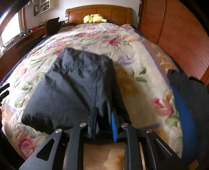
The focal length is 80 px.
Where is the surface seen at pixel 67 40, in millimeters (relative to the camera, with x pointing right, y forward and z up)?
(-401, 705, 518)

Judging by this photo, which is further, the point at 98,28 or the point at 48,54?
the point at 98,28

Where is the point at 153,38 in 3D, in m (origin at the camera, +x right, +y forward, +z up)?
(0.607, 0.731, 0.617)

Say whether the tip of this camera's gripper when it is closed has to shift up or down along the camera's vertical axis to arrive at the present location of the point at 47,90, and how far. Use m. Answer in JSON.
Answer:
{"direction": "up", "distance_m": 0.029}

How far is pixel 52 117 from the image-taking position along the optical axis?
0.154 m

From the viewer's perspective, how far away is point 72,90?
0.198 metres

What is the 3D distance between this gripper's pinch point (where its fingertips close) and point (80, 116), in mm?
68

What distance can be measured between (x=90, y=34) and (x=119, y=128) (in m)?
1.047

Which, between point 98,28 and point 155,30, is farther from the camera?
point 98,28

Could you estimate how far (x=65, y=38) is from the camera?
2.509ft

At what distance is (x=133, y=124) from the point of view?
0.722 feet

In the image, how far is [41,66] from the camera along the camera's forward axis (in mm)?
424

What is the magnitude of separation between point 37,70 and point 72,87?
0.437 m

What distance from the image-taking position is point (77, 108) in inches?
6.84

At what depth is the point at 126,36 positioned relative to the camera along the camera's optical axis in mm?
673

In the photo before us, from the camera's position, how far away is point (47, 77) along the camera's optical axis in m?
0.235

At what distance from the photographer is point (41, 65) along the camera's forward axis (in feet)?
1.402

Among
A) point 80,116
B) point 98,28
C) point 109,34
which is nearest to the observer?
point 80,116

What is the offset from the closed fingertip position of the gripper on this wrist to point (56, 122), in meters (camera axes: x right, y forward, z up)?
(-0.112, 0.022, -0.041)

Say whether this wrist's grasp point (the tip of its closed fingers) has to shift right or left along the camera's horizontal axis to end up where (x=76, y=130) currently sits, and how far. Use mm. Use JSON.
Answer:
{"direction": "left", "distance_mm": 28}

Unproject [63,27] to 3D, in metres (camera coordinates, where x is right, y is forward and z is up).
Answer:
(-0.783, 1.074, 1.142)

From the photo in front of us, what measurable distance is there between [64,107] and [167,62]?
22.74 inches

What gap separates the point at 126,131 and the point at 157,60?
19.47 inches

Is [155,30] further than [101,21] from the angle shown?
No

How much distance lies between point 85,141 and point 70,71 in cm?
23.1

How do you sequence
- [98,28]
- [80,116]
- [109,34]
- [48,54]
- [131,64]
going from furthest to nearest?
1. [98,28]
2. [109,34]
3. [48,54]
4. [131,64]
5. [80,116]

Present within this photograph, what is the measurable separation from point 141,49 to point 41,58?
0.779 metres
